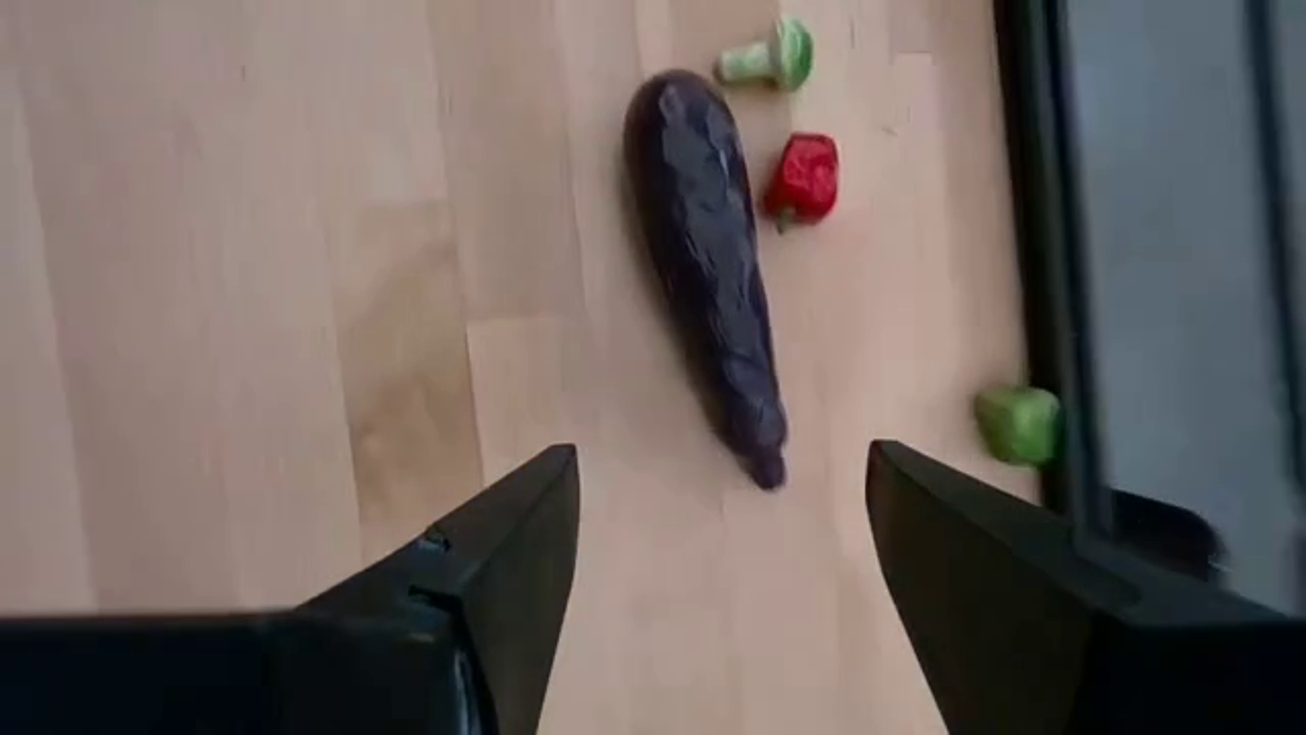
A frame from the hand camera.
> how far away is the purple eggplant from the camera in this shot
(Unit: mm)
235 millimetres
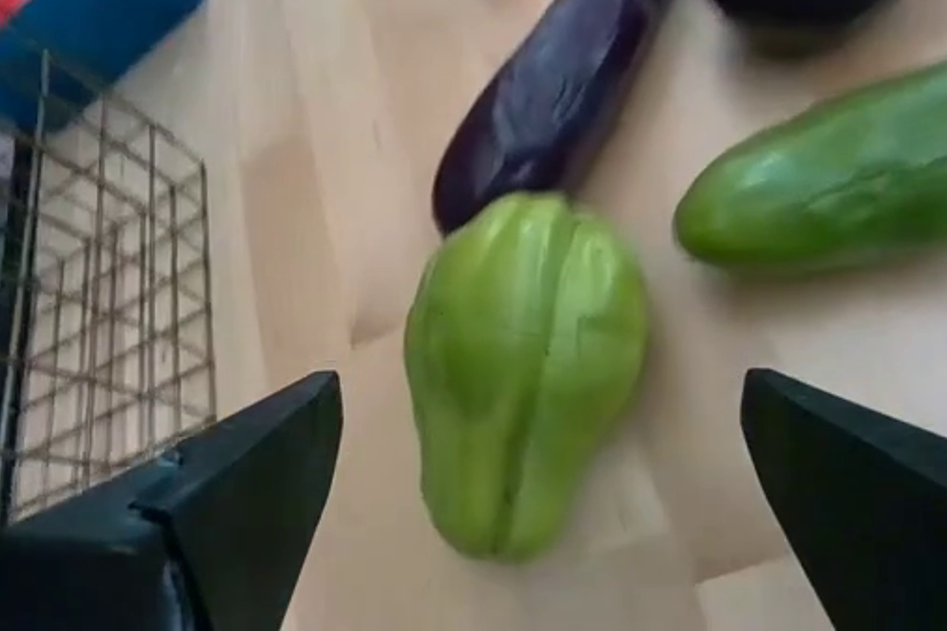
> how far away is the green pepper from the camera in this shot
(Unit: mm)
155 millimetres
